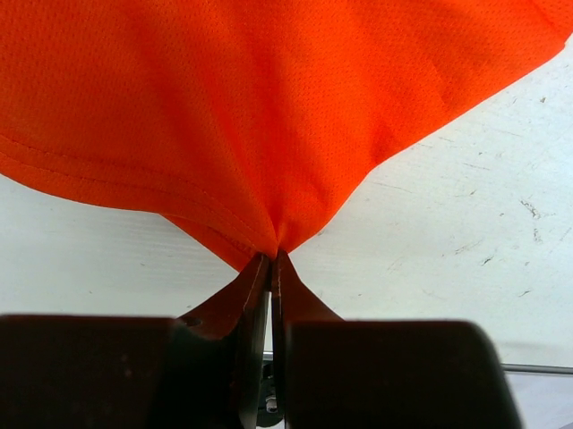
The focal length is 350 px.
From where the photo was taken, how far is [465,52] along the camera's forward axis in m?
0.107

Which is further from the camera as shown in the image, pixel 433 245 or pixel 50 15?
pixel 433 245

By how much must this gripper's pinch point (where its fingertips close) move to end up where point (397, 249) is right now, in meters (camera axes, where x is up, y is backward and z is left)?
(0.002, -0.026, -0.061)

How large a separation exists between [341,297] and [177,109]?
13.3 cm

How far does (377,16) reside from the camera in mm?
100

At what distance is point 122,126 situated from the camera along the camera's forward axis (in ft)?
0.377

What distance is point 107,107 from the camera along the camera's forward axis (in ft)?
0.362

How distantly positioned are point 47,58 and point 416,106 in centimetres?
11.5

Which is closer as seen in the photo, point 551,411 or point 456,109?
point 456,109

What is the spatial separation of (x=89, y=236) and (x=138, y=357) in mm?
137

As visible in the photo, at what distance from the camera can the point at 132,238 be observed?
0.152 metres

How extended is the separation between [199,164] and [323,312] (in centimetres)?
7.1

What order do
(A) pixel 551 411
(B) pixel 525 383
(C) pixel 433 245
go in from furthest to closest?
(A) pixel 551 411 > (B) pixel 525 383 > (C) pixel 433 245

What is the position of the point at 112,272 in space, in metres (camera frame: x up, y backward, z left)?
(-0.025, -0.164, 0.082)

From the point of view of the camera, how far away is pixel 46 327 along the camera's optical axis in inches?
1.31

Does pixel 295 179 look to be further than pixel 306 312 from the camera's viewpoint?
Yes

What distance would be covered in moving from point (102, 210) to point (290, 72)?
92mm

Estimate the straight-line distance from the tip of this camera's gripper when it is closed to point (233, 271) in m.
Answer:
0.032

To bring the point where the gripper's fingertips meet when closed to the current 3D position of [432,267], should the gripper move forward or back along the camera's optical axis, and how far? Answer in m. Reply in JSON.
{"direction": "forward", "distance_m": 0.039}

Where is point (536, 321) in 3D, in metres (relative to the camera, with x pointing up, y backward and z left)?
(-0.070, -0.240, -0.173)

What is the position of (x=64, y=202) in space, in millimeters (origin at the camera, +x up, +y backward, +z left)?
(7, -136, 87)

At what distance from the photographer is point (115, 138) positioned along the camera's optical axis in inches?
4.63

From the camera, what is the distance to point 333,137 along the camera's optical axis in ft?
0.404

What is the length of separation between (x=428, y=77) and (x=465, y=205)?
7.1 centimetres

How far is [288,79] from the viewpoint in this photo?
0.109 m

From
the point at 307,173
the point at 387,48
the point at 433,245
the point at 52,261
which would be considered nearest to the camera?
the point at 387,48

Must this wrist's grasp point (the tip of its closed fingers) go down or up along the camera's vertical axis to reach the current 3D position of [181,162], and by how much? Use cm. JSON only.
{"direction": "up", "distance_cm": 3.7}
